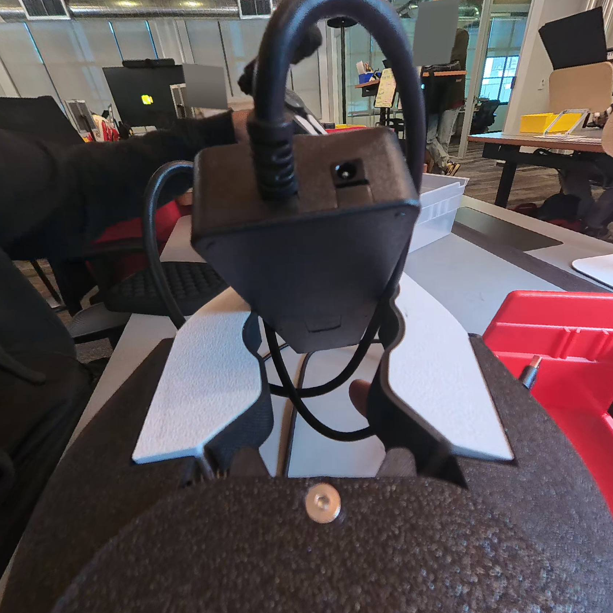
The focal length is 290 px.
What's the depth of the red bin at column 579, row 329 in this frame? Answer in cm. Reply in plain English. Depth: 19.1 cm.
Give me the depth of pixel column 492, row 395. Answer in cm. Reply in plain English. It's about 7.0 cm away.
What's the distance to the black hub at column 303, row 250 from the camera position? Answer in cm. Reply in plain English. Somewhere near 6.2 cm.
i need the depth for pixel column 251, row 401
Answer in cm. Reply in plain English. Roughly 7.3 cm.
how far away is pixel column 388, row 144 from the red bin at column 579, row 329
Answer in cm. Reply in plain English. I'd say 22.4 cm.
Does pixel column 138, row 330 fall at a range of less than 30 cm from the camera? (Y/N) N
